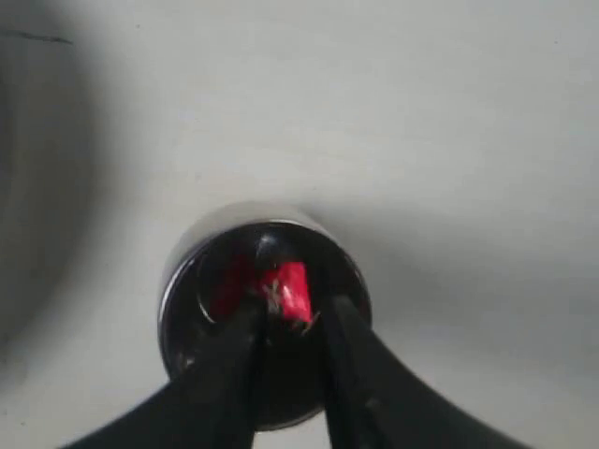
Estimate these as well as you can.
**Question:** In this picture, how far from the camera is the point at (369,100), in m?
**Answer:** 0.23 metres.

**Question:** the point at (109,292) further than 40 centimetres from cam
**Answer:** No.

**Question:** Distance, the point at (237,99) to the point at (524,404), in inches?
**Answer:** 9 inches.

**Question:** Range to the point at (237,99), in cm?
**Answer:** 21 centimetres.

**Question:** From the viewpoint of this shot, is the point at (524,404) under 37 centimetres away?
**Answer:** Yes.

